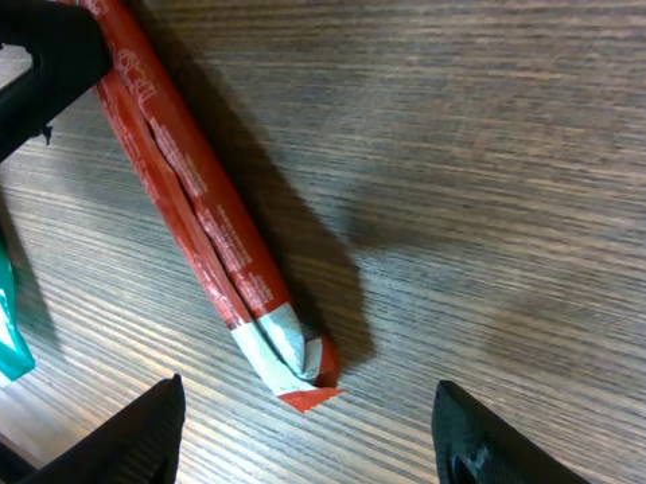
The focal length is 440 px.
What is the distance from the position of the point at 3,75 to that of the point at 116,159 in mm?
57

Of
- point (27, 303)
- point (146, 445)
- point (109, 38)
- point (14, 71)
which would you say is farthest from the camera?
point (27, 303)

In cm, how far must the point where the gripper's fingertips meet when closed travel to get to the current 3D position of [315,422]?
5.6

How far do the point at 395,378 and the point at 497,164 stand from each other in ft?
0.211

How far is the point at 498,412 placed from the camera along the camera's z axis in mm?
108

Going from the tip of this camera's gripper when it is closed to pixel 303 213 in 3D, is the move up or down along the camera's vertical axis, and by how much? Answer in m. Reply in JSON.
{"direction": "up", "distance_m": 0.042}

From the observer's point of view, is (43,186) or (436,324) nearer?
(436,324)

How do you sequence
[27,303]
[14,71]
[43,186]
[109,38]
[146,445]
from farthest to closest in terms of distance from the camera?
[27,303] → [43,186] → [14,71] → [109,38] → [146,445]

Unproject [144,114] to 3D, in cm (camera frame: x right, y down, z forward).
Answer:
(-4.4, -3.2, 10.7)

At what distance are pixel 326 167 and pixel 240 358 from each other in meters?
0.081

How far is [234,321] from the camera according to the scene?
11.6 centimetres

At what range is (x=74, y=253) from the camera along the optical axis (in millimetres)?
176

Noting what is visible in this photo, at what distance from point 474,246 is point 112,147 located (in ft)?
0.369

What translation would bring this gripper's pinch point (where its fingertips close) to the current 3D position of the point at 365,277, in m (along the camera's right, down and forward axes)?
(0.014, -0.026, 0.016)

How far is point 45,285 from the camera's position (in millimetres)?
201

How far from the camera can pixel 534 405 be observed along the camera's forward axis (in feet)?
0.336

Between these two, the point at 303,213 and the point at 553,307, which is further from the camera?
the point at 303,213

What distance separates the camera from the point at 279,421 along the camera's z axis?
15.5 centimetres

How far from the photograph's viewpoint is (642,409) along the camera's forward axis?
0.091 meters

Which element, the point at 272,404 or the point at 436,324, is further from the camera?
the point at 272,404

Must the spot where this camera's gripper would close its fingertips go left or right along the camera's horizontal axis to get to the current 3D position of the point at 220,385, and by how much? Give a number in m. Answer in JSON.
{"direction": "left", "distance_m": 0.035}

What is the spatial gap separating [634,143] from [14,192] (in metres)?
0.211

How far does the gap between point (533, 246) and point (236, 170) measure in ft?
0.241

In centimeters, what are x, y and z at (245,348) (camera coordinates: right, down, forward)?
(-2.1, 2.9, 11.8)

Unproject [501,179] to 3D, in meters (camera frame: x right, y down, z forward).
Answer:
(0.034, -0.012, 0.085)

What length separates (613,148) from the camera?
0.075m

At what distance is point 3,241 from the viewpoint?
200mm
